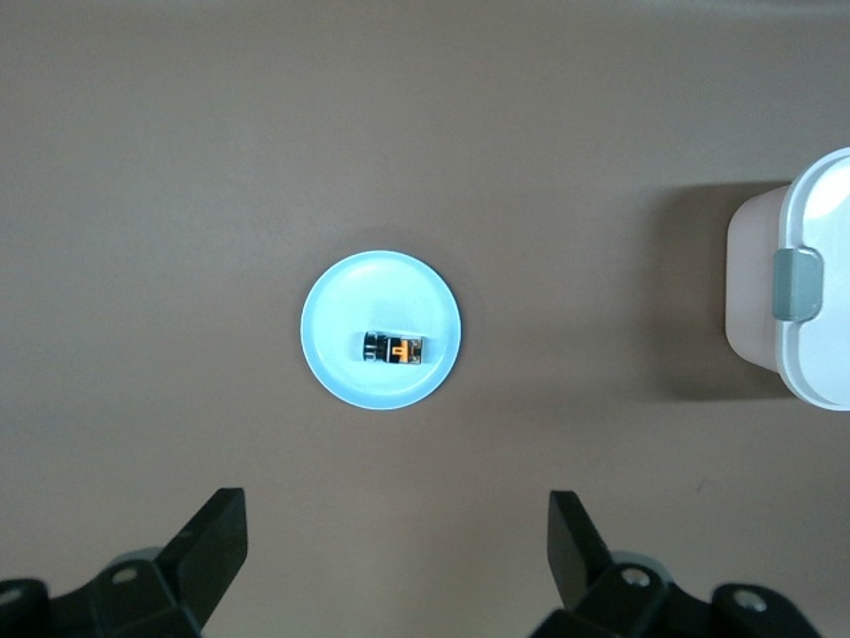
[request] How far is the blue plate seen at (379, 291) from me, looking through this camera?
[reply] 60.6 cm
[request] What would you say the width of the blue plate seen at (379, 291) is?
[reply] 18.4 cm
